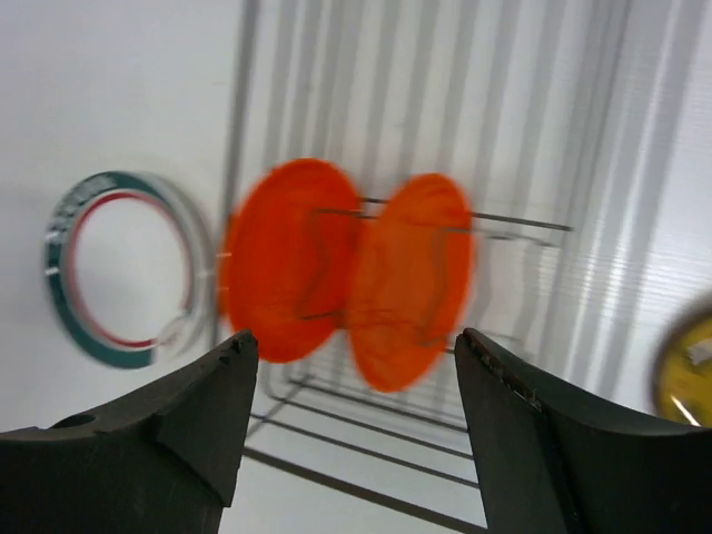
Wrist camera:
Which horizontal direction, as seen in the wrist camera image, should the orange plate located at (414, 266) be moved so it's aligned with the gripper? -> Left
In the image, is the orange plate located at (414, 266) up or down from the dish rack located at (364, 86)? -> Down
